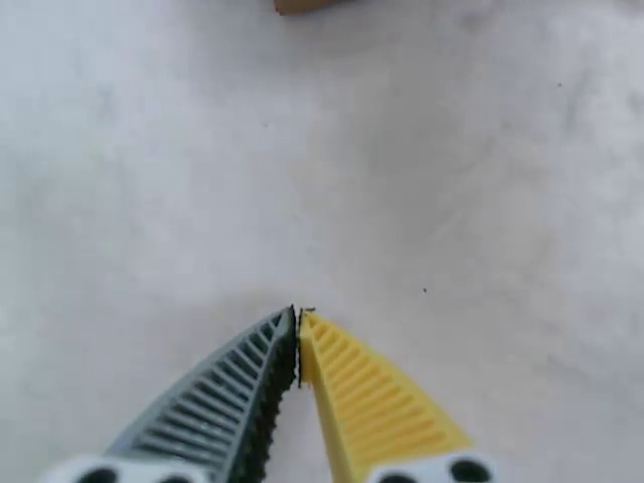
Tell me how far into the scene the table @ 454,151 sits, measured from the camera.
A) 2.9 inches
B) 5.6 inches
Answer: B
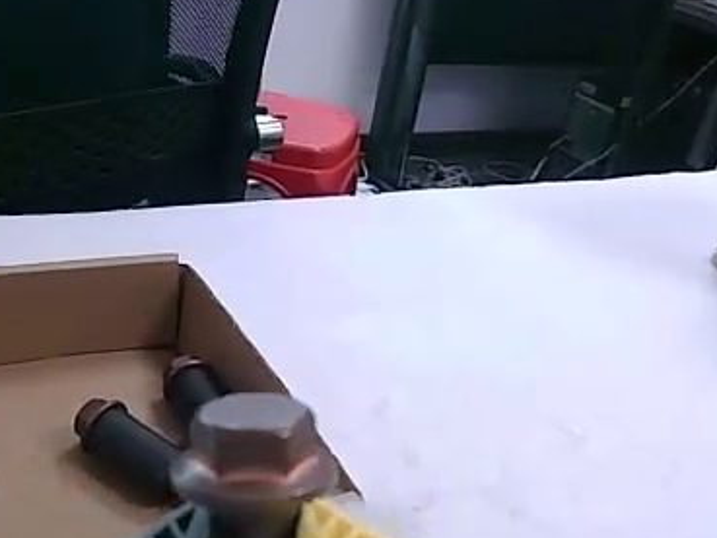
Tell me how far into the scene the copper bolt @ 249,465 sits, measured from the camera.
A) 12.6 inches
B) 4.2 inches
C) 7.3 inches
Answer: B
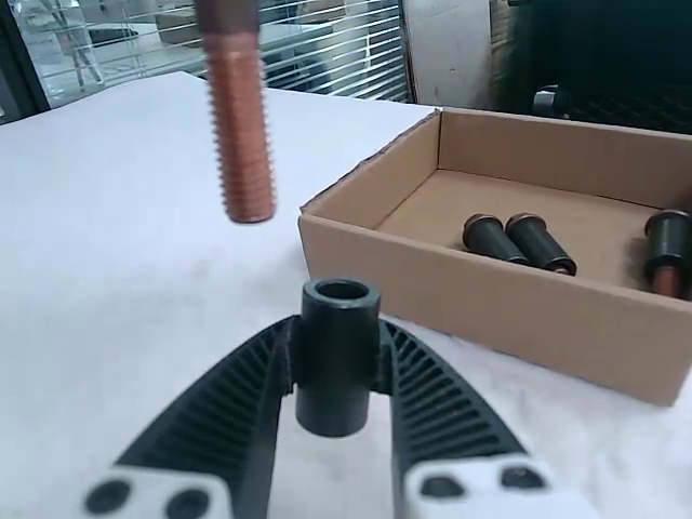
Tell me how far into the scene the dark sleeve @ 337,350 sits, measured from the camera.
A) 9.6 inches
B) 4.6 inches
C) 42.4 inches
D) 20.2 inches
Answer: B
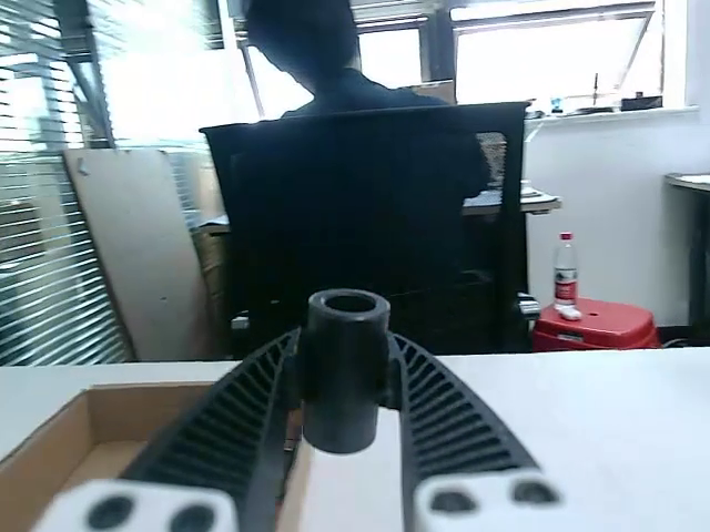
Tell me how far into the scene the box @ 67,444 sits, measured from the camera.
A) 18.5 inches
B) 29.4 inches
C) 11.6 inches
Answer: C
